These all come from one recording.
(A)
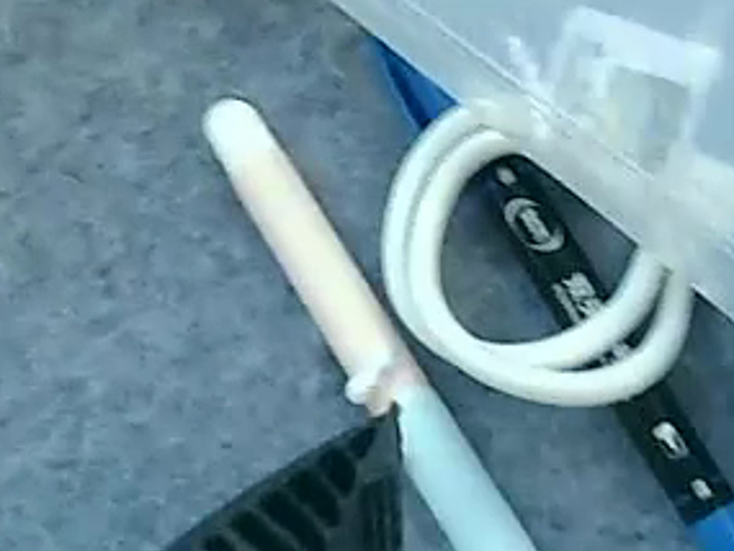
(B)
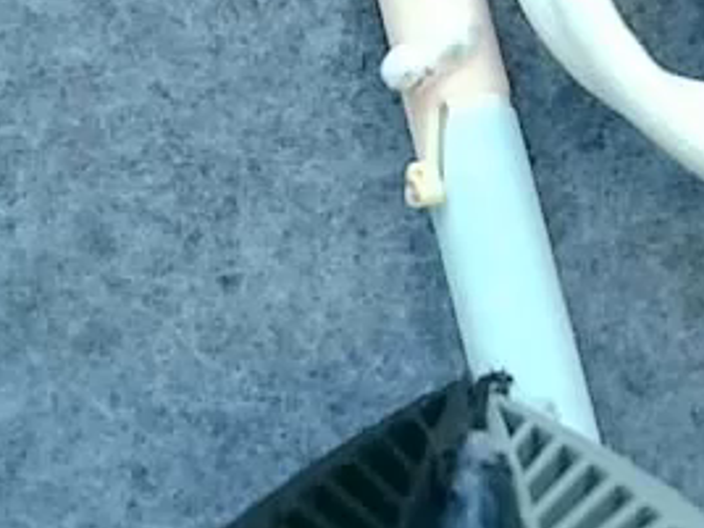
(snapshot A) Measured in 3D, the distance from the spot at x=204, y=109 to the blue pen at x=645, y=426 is 4 in.
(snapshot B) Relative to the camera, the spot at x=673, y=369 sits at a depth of 5 in.
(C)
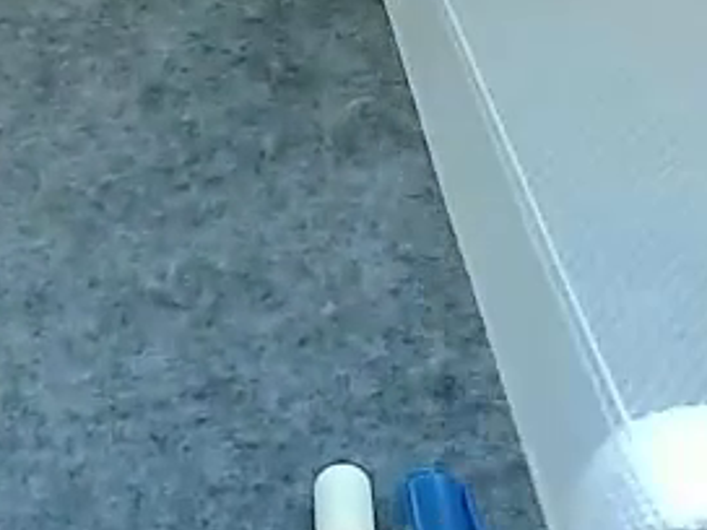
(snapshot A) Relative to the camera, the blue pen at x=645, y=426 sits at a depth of 8 in.
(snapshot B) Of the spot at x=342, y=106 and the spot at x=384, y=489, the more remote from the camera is the spot at x=342, y=106.
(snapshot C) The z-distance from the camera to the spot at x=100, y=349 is 10 in.
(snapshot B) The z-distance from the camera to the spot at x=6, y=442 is 6 in.
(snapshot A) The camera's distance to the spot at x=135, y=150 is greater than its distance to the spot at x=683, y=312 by 2 in.
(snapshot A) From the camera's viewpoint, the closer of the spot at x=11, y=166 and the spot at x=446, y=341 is the spot at x=446, y=341.
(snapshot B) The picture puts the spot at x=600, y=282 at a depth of 5 in.
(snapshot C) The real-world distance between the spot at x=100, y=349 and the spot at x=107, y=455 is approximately 1 in.
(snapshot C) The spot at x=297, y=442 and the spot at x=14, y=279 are 3 in apart.
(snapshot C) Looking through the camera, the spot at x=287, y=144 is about 11 in away.
